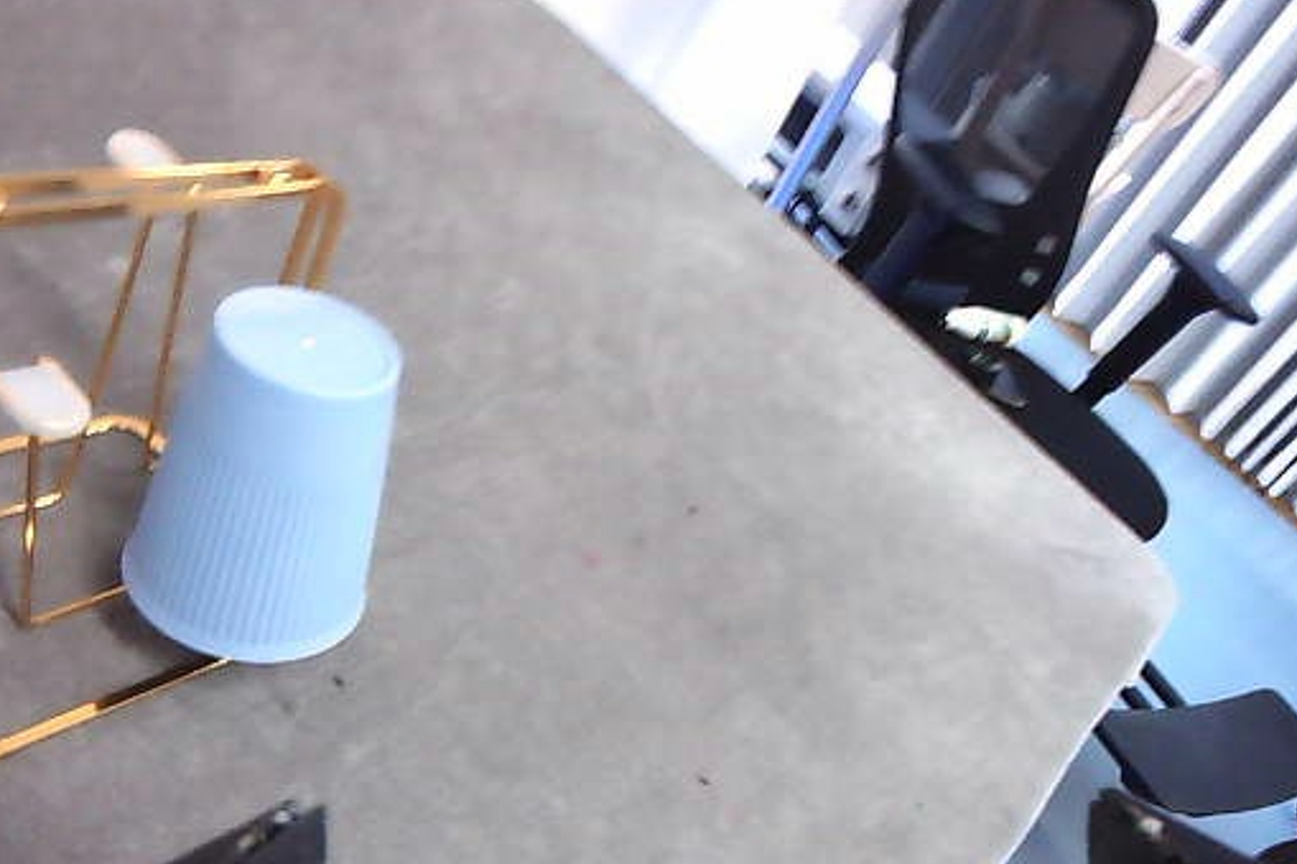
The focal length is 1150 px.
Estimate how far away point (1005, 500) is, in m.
0.830
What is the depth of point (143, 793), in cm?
39.8
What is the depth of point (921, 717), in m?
0.623
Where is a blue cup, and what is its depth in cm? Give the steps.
Position in the image: (250, 546)
Edge pixels: (216, 654), (346, 303)
Span in the image = sqrt((346 - 216)^2 + (654 - 303)^2) = 374 px
True span ≈ 12.6 cm
Depth = focal length * true span / span in the image = 1150 * 12.6 / 374 = 38.7 cm
